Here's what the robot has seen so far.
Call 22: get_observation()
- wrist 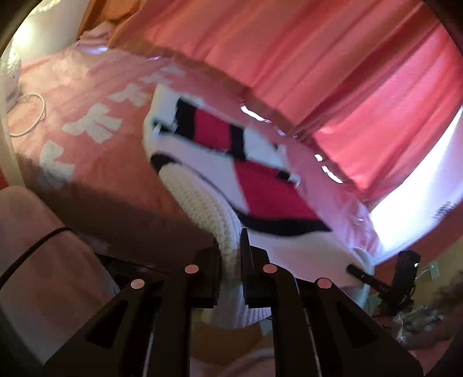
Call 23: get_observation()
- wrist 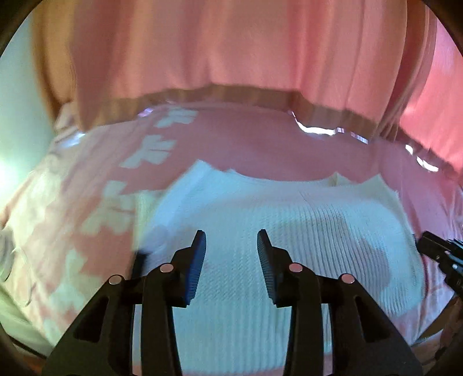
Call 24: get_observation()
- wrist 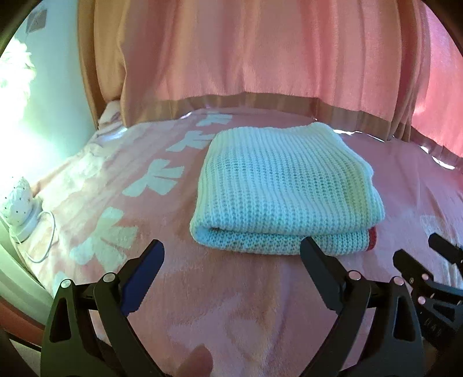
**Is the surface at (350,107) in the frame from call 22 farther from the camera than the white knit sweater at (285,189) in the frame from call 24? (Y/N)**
Y

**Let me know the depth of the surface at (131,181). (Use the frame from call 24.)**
286 mm

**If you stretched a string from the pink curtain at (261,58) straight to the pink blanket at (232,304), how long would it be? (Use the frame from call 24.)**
531 mm

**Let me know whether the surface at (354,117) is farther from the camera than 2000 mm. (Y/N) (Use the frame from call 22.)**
N

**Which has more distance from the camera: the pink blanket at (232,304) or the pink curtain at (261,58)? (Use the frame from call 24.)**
the pink curtain

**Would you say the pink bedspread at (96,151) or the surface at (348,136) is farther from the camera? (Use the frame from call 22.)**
the surface at (348,136)

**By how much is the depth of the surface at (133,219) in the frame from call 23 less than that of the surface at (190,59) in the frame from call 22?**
316 mm

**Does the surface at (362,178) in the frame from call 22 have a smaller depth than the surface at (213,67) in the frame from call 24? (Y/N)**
N

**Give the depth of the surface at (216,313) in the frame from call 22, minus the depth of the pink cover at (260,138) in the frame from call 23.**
-276 mm

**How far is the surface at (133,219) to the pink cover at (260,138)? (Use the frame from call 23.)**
287 mm

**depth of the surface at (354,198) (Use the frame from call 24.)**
153 mm

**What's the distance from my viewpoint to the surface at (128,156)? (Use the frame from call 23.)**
303 mm

